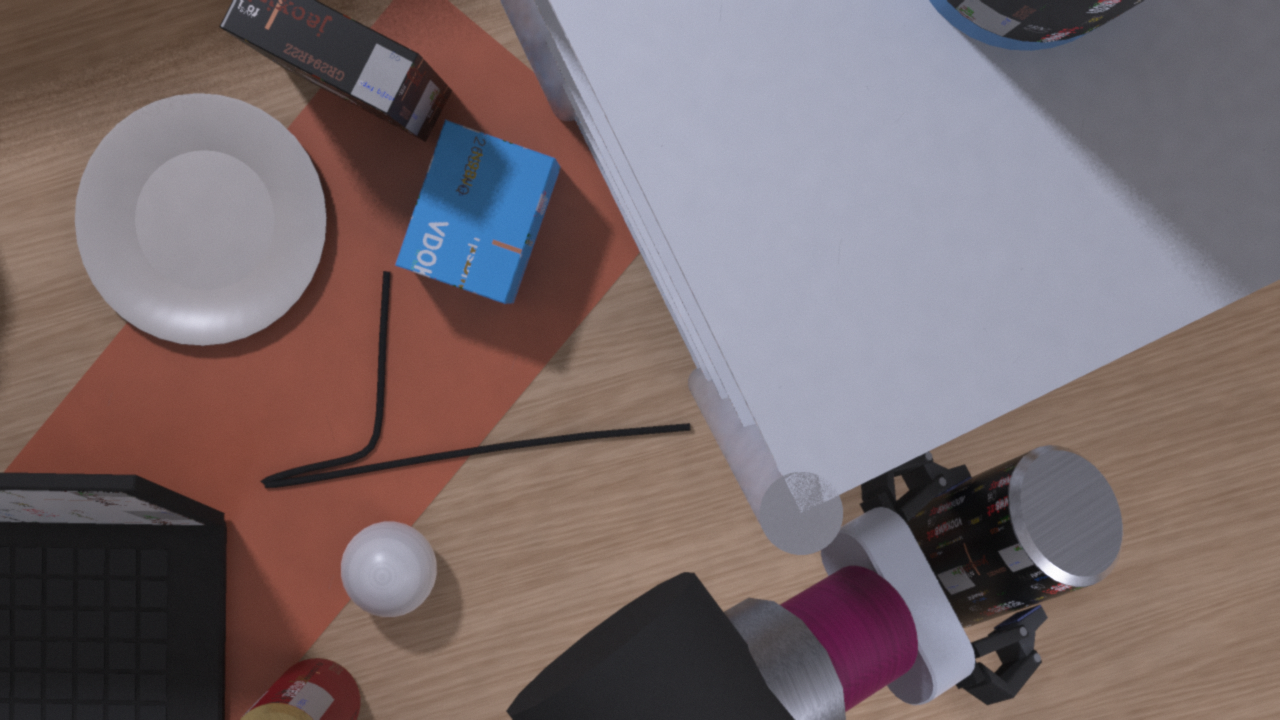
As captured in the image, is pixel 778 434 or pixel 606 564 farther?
pixel 606 564

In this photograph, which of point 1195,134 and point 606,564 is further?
point 606,564

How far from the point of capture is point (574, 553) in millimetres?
1127

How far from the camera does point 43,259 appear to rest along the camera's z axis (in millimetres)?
1121

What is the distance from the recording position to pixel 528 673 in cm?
112.9

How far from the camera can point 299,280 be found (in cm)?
110.6

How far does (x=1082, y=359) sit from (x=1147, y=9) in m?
0.085

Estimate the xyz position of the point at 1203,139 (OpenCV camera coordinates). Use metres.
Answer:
(0.134, -0.053, 0.439)

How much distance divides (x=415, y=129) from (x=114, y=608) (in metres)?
0.346

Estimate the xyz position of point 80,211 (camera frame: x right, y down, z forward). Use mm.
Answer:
(-336, -89, 1104)

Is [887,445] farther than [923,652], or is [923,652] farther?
[923,652]

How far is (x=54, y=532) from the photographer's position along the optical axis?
111.4cm

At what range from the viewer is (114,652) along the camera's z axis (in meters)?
1.115

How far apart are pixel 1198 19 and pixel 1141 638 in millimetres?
755

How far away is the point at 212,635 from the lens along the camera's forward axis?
1.116m

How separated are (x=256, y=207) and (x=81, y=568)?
24.3 centimetres

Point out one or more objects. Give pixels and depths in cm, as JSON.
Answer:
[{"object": "ball", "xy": [388, 569], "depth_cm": 107.0}, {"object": "plate", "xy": [200, 219], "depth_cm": 111.5}]

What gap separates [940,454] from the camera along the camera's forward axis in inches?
44.26
